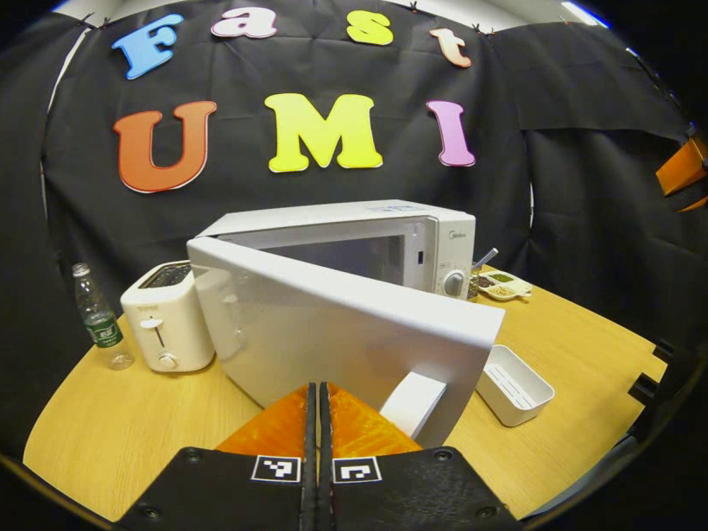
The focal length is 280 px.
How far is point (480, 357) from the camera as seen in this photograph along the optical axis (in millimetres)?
107

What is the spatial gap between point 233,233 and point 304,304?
0.648 feet

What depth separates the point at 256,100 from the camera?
630 millimetres

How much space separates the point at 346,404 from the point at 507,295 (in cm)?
60.1

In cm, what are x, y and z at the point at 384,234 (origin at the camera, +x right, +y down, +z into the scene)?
(4.4, -5.0, 38.7)

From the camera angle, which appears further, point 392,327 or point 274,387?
point 274,387

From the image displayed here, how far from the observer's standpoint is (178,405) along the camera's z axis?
0.930 ft

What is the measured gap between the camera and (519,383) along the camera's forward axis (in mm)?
308

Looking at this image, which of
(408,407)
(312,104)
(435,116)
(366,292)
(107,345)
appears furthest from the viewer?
(435,116)

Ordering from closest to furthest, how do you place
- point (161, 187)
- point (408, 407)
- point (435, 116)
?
point (408, 407)
point (161, 187)
point (435, 116)

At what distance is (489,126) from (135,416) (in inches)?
52.06

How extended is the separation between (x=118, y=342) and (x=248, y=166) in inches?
23.44

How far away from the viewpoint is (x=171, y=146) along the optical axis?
1.858ft

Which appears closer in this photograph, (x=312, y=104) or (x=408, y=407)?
(x=408, y=407)

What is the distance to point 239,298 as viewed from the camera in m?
0.223

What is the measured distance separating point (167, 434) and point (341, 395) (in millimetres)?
300

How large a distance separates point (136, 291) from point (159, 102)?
2.128ft

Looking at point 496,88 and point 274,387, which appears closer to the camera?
point 274,387

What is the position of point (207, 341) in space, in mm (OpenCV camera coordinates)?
(-235, 142, 387)

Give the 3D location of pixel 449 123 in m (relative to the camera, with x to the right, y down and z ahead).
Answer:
(0.359, -0.574, 0.833)

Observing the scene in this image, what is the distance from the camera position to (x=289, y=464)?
6.2 centimetres

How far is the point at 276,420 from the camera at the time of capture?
9.8 cm

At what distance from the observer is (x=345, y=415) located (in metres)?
0.105
